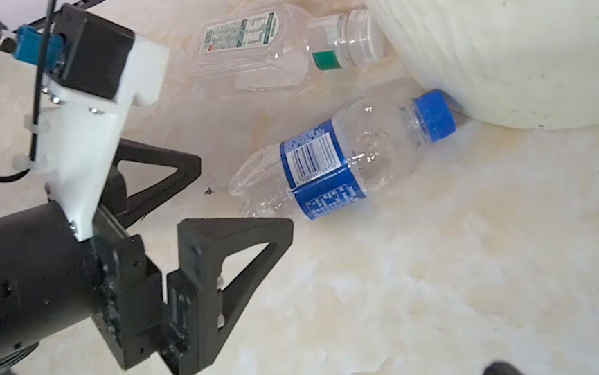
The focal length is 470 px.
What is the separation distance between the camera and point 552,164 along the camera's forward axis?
304 millimetres

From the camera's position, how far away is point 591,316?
27.5cm

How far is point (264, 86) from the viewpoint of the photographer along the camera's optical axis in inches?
16.84

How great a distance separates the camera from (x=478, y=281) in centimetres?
30.4

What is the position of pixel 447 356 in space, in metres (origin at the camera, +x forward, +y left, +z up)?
(0.298, -0.084, -0.090)

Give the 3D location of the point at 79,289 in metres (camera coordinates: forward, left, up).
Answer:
(0.209, 0.101, -0.042)

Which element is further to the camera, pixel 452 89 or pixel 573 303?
pixel 452 89

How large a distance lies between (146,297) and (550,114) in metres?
0.245

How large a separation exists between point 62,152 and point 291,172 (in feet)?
0.497

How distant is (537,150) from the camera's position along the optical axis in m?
0.311

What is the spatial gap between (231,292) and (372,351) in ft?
0.390

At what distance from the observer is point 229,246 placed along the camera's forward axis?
21.5cm

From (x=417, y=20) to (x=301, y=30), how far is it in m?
0.143

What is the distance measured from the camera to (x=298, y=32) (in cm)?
36.1

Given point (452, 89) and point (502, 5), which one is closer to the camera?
point (502, 5)

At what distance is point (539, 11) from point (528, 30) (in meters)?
0.014

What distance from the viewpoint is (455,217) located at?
1.048ft

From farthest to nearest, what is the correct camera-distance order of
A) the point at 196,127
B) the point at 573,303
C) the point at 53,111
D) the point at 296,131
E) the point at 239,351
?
the point at 196,127, the point at 296,131, the point at 239,351, the point at 573,303, the point at 53,111

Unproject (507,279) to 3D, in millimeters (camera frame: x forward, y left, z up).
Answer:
(297, -120, -48)

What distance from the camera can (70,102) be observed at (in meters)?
0.190

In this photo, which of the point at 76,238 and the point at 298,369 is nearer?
the point at 76,238

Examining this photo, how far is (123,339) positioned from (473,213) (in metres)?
0.222

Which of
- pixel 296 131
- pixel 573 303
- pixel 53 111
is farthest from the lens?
pixel 296 131
